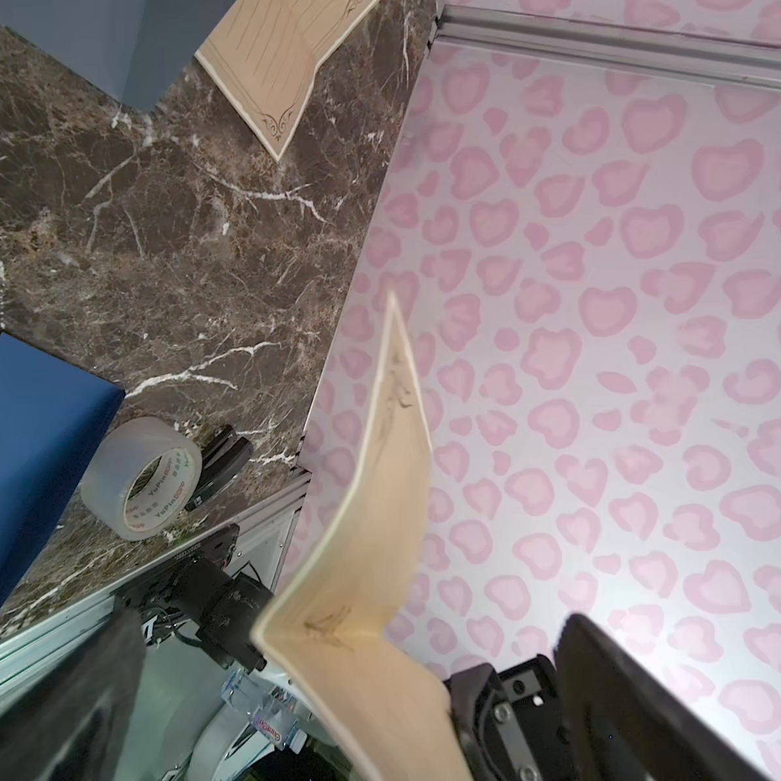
Query: Is the paper located at x=271, y=41 to the gripper's left or to its right?
[1] left
[2] right
Result: 1
Query: Using the camera on my hand, how far up or down is the paper located at x=271, y=41 from where I point?
[1] 16.7 cm down
[2] 16.7 cm up
Result: 2
Query: How much farther forward along the approach axis is the paper located at x=271, y=41 than the fingertips?
[1] 133.0 cm
[2] 71.8 cm
[3] 38.7 cm
[4] 246.6 cm
Result: 3
